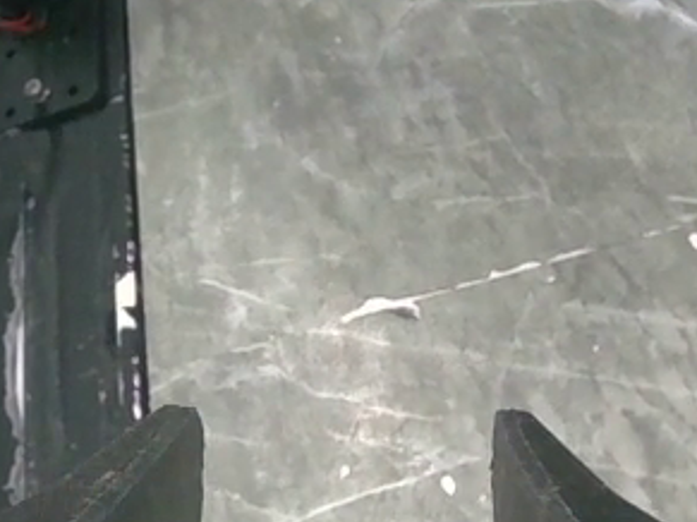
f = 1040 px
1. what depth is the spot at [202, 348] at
Approximately 0.488 m.
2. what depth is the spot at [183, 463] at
Approximately 0.136 m.
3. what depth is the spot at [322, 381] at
Approximately 0.460 m.
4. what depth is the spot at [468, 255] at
Approximately 0.459 m.
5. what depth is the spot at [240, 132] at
Approximately 0.529 m.
